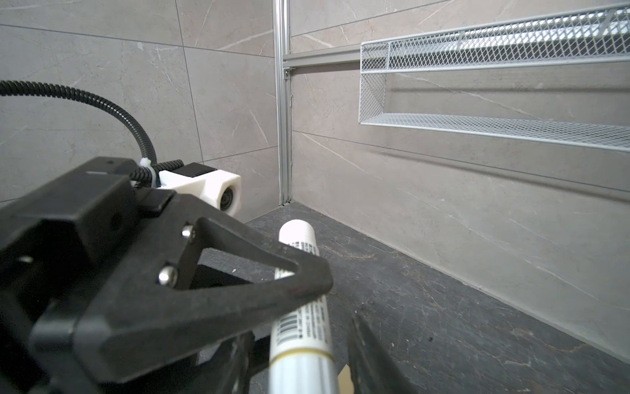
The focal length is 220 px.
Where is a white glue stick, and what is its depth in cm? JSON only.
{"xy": [300, 353], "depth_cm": 7.6}
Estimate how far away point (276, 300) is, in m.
0.082
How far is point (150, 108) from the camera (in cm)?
49.8
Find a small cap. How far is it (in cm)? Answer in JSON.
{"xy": [296, 231], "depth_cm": 13.1}
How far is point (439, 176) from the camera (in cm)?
47.2
